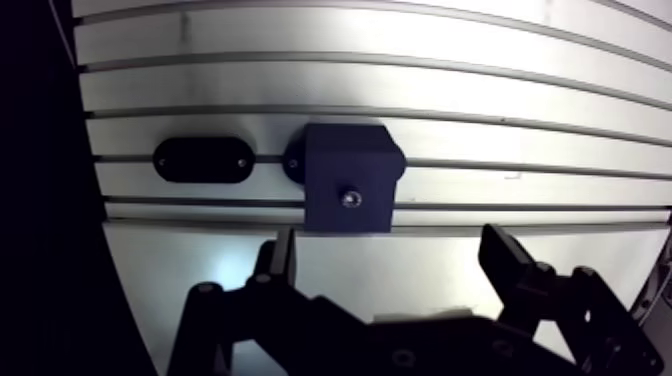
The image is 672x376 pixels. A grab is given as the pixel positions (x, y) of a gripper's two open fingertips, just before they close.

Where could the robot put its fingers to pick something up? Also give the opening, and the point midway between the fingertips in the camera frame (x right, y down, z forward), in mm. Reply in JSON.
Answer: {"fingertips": [[297, 166], [396, 127]], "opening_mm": 90, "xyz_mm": [21, -38, 321]}

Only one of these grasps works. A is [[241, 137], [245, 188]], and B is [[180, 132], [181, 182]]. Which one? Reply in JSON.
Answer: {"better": "B", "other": "slips"}

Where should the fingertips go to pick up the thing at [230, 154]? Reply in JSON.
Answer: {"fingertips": [[186, 131], [197, 185]]}

